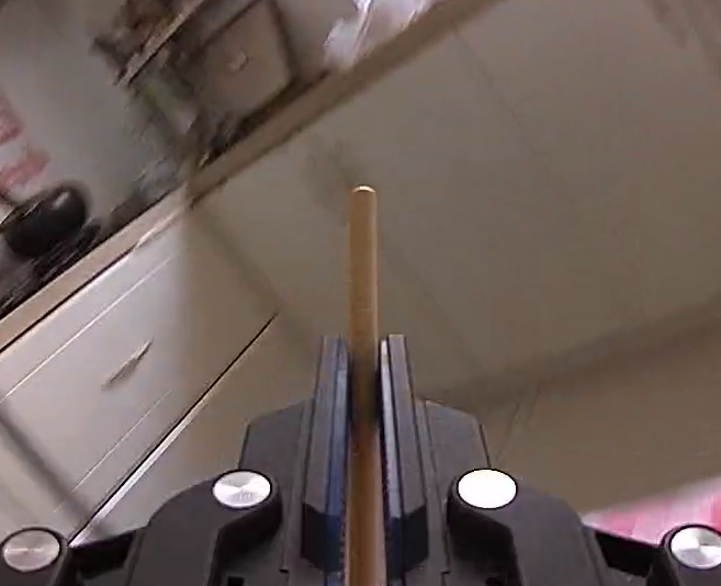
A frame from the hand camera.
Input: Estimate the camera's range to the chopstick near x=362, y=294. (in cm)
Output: 13.5 cm
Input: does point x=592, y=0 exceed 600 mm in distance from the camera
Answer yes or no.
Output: Yes
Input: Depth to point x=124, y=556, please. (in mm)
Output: 78 mm
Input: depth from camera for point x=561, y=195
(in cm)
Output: 119.4 cm
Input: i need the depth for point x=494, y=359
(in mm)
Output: 1489 mm
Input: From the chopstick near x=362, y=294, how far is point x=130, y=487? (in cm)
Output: 124.0 cm
